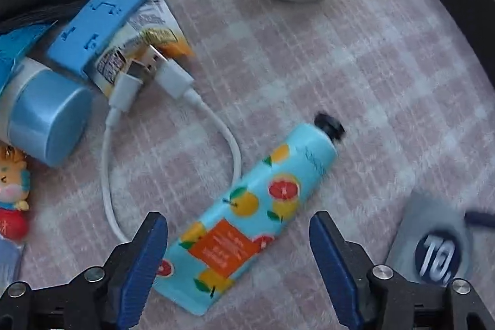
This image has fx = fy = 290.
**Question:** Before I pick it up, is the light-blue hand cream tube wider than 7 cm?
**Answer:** No.

